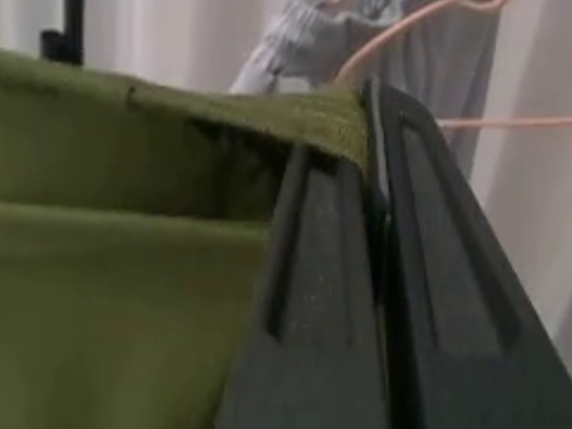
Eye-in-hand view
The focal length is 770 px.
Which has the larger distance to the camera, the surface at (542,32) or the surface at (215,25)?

surface at (215,25)

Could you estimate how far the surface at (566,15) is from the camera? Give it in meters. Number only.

1.10

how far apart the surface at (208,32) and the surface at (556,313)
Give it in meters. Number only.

0.82

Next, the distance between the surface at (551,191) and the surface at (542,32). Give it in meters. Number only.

0.27

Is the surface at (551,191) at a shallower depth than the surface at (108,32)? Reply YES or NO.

YES

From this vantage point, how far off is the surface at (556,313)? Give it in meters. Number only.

1.32

